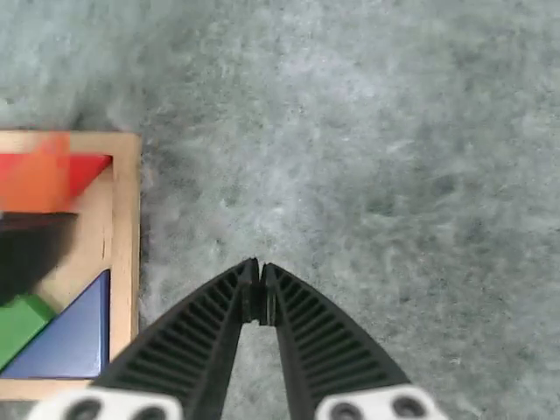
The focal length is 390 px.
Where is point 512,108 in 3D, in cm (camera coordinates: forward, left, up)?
(19.4, -11.0, 5.0)

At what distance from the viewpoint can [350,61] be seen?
0.19 m

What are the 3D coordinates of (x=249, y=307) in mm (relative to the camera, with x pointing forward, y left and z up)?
(117, 11, -29)

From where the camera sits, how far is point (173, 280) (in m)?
0.19

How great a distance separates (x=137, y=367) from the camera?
0.272 ft

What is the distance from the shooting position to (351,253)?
0.632 feet

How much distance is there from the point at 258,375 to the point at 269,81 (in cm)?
14.3

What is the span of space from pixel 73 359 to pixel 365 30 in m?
0.21

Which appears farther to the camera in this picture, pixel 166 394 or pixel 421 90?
pixel 421 90

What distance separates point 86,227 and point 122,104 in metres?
0.06

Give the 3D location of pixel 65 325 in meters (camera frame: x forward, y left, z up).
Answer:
(0.181, 0.102, -0.053)

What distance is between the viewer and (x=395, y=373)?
8.3 cm

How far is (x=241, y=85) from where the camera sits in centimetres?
19.3

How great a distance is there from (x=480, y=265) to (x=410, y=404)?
0.450 feet

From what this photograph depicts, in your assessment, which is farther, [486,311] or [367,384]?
[486,311]

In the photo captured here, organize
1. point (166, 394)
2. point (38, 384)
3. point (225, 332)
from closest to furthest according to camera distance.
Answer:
point (166, 394)
point (225, 332)
point (38, 384)

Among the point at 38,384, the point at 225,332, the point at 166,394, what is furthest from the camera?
the point at 38,384

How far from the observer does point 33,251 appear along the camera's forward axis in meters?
0.17

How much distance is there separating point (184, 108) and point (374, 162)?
96mm

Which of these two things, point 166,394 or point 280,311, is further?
point 280,311

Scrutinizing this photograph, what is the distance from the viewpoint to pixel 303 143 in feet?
0.63

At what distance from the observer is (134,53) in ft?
0.63

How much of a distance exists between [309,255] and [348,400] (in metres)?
0.12
